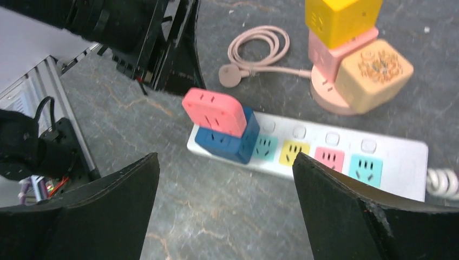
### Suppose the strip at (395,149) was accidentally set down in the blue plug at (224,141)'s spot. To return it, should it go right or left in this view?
right

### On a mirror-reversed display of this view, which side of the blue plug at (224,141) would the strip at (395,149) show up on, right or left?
left

